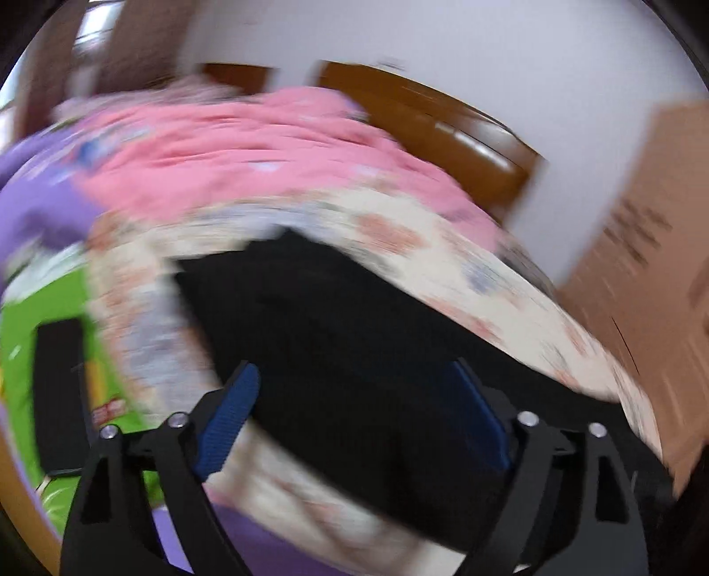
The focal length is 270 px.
point (230, 297) camera depth: 18.1 cm
point (455, 349) depth: 24.0 cm
camera-to-point (529, 344) distance: 35.0 cm
which farther point (521, 468) vs point (385, 268): point (385, 268)
point (425, 144) depth value: 155.6 cm
depth to point (569, 155): 121.9 cm
